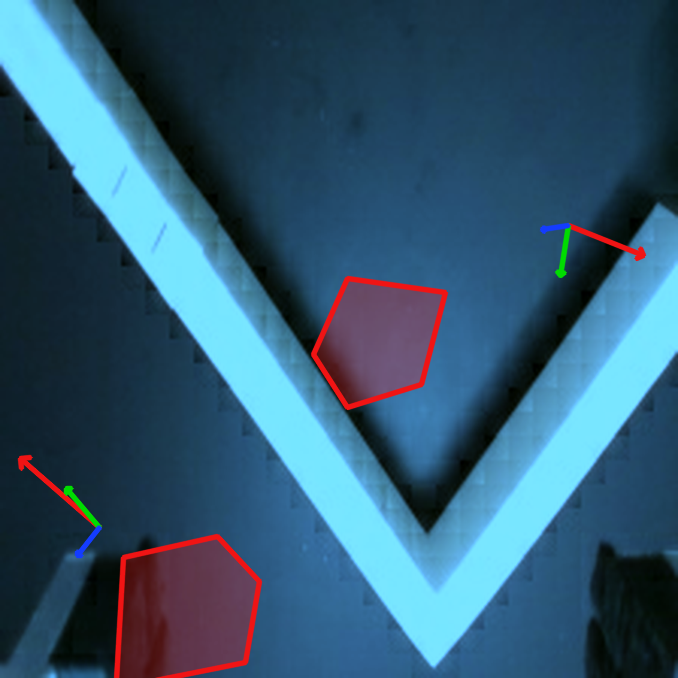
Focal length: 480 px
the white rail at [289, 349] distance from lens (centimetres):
23.3
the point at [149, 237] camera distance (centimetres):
20.3
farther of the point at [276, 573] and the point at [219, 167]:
point at [276, 573]
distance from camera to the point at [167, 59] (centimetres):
21.7
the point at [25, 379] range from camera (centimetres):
25.1
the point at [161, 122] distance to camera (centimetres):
22.3
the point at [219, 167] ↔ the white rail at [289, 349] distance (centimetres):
5.9
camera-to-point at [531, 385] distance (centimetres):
25.3
